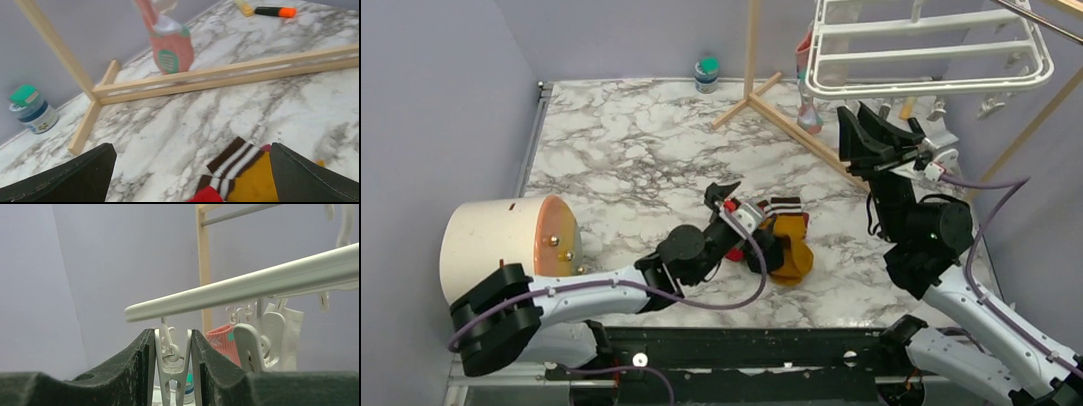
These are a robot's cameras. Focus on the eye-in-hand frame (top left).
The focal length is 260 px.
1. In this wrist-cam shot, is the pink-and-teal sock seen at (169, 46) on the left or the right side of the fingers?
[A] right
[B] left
[B]
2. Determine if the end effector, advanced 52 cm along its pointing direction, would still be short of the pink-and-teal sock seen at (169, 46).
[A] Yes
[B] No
[B]
